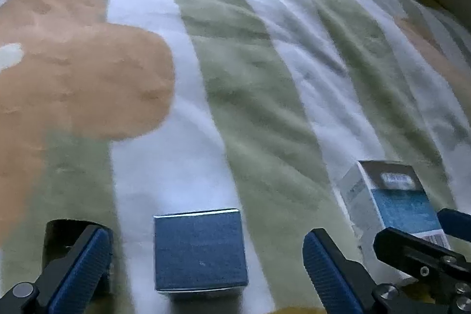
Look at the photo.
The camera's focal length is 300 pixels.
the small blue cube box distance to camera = 5 in
